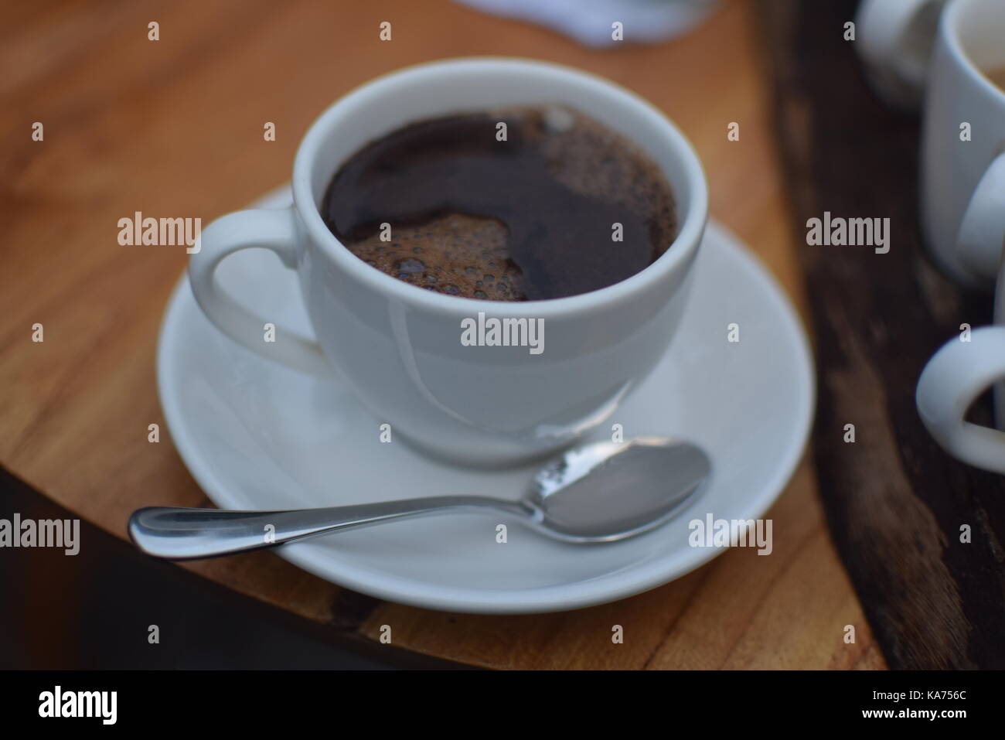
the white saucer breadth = 150 millimetres.
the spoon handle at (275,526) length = 82 millimetres.
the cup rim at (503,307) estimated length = 91 millimetres.
